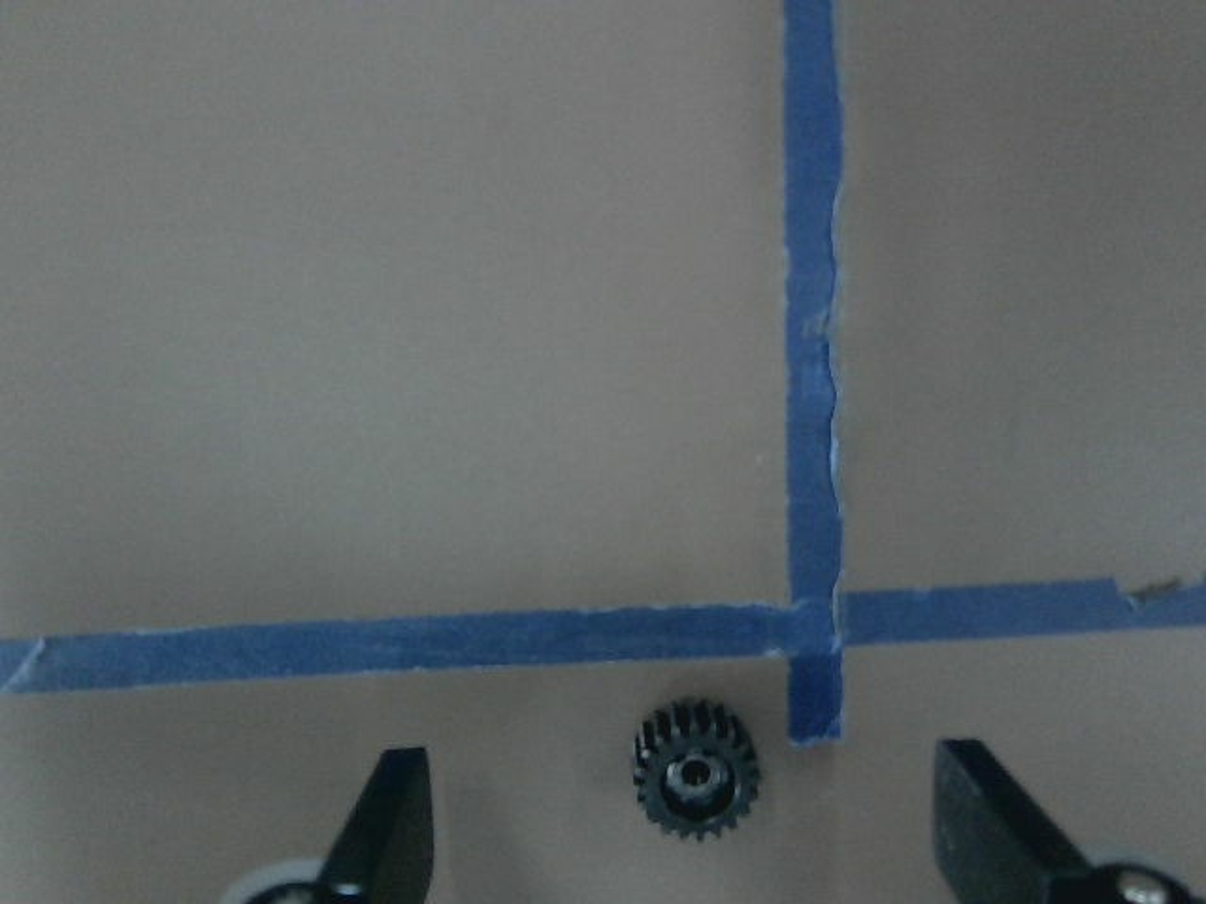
Prompt: For my lab report, what is the width of the gear @ [698, 773]? Use a full sentence.
Response: The real-world width of the gear @ [698, 773] is close to 22 mm.

Prompt: Give me the range from the camera to the gear @ [698, 773]. Use a full sentence.
Response: The depth of the gear @ [698, 773] is 156 mm.

